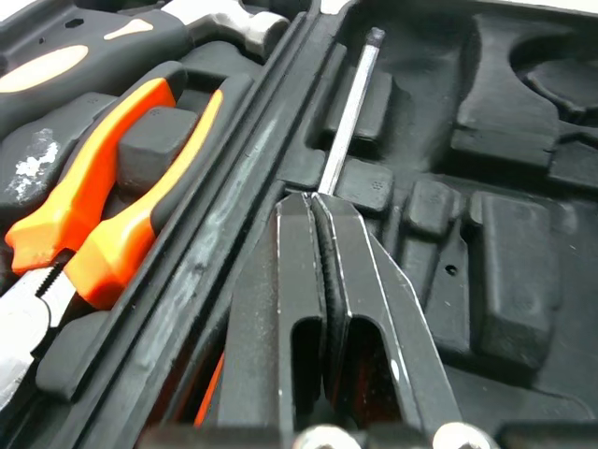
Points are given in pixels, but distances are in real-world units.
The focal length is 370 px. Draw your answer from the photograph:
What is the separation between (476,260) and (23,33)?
0.230 meters

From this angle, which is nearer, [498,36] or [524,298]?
[524,298]

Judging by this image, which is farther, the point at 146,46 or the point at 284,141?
the point at 146,46

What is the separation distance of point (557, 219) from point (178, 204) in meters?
0.126

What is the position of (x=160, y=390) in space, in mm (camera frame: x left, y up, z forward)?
(32, -39, 84)

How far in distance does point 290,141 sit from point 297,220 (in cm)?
5.8

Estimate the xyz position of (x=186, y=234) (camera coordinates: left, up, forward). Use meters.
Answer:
(0.033, -0.003, 0.106)

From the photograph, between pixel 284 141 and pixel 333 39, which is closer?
pixel 284 141

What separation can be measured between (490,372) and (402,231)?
44 millimetres

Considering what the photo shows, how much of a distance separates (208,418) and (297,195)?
6.0cm

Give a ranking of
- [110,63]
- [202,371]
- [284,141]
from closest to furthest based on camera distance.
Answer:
[202,371], [284,141], [110,63]

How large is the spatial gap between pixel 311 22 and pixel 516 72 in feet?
0.309

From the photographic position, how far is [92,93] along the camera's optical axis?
155 millimetres

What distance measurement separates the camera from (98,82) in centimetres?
15.7

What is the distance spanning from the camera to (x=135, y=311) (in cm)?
9.5

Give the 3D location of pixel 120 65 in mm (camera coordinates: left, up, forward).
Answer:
(79, 70, 161)

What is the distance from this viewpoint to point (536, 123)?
132mm

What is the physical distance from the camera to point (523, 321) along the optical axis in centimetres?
9.3

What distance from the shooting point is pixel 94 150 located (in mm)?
129

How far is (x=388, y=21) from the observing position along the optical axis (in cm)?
17.9

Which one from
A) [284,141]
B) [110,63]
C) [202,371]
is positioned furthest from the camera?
[110,63]

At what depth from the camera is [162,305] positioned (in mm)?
96

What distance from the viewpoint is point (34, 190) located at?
0.123 metres
